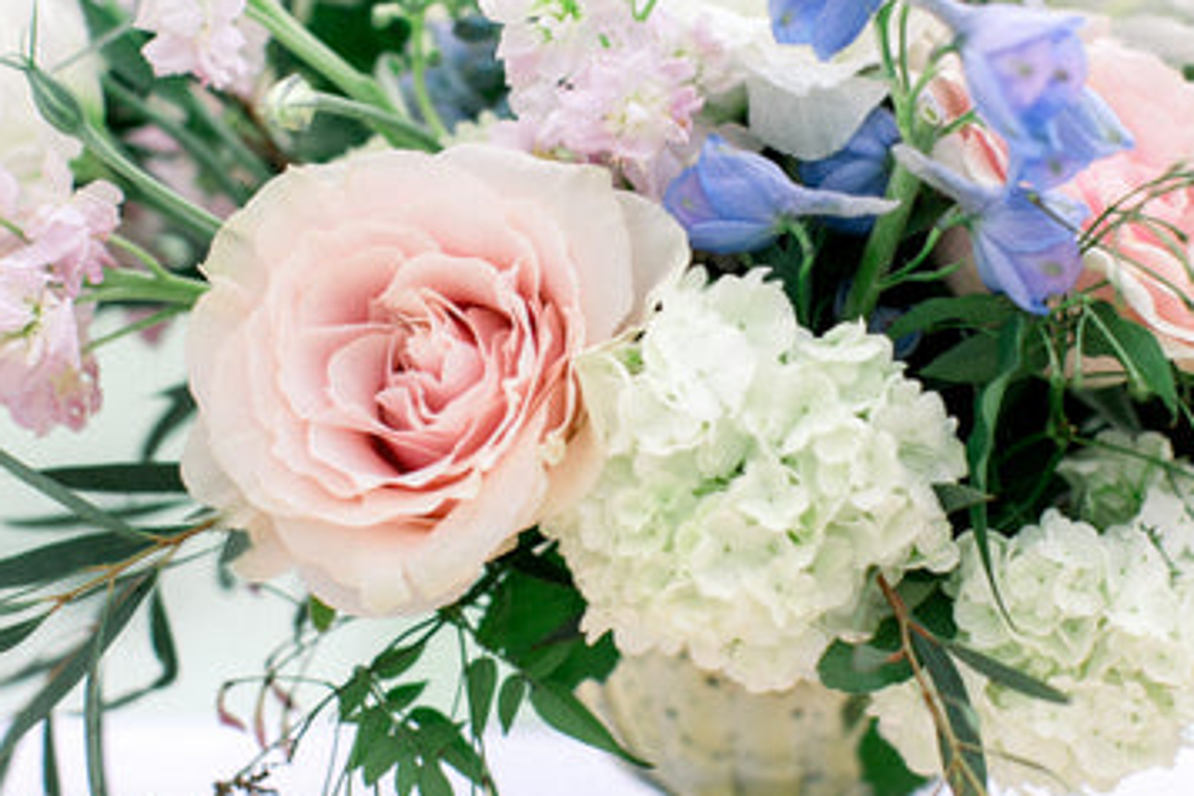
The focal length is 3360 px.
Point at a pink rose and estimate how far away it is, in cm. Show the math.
Location: (406, 359)
Opposite edges: (239, 566), (586, 172)
Apparent size = sqrt((586 - 239)**2 + (566 - 172)**2) = 525 px
True size ~ 12.0 cm
Depth = focal length * true size / apparent size = 3360 * 12.0 / 525 = 76.8 cm
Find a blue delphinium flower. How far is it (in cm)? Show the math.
Location: (750, 199)
Opposite edges: (663, 195), (887, 205)
Apparent size = sqrt((887 - 663)**2 + (205 - 195)**2) = 224 px
True size ~ 5.1 cm
Depth = focal length * true size / apparent size = 3360 * 5.1 / 224 = 76.5 cm
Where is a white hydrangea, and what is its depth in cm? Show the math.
Location: (754, 483)
Opposite edges: (650, 650), (851, 322)
Apparent size = sqrt((851 - 650)**2 + (650 - 322)**2) = 385 px
True size ~ 8.6 cm
Depth = focal length * true size / apparent size = 3360 * 8.6 / 385 = 75.1 cm
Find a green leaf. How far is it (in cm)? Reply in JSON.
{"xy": [58, 690], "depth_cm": 77.8}
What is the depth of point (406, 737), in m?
0.772
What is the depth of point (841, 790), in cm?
92.7
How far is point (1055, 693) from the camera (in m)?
0.748
